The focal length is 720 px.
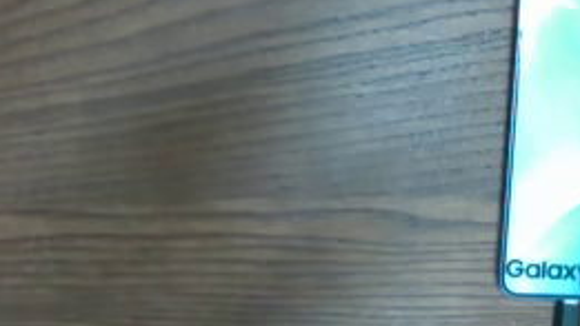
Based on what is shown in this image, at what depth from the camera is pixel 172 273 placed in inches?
13.76

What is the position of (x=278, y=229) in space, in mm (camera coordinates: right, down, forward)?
(-4, 31, 347)

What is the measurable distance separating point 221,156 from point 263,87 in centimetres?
3.7

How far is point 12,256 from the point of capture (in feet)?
1.15

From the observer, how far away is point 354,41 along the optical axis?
341 mm

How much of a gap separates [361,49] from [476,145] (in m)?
0.07

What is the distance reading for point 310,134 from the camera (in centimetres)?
34.4

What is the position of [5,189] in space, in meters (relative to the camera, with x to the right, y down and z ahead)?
(-0.125, 0.011, 0.349)

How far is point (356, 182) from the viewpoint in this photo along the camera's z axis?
34.5cm

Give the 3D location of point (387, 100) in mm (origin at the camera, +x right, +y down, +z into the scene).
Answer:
(48, -30, 343)

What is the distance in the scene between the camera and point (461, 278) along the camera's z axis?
34.7cm

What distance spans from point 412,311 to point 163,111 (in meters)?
0.15

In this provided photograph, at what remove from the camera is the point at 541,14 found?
1.084 ft

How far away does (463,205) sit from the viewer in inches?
13.57

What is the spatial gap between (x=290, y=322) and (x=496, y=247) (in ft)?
0.35

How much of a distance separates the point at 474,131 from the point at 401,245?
65mm

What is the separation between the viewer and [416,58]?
0.34 metres
